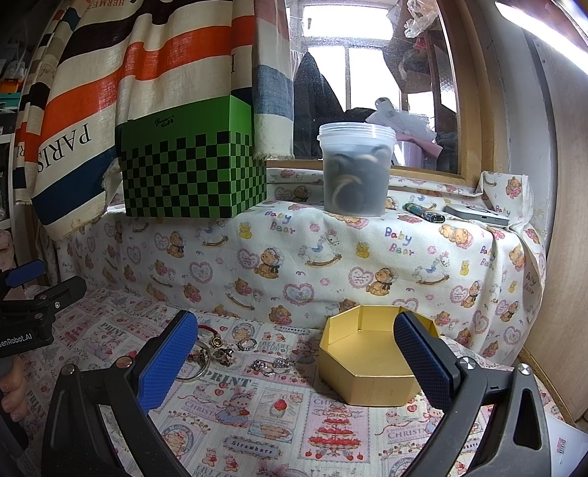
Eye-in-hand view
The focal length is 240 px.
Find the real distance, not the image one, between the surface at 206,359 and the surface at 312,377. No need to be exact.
0.12 metres
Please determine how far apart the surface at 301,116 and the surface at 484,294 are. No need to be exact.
0.50 metres
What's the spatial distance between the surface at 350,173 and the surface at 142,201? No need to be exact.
0.26 metres
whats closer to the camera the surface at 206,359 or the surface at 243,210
the surface at 206,359
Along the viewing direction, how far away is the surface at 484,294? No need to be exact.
0.22 metres
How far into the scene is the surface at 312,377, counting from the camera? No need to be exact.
0.21 metres
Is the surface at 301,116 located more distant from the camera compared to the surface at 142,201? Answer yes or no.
yes
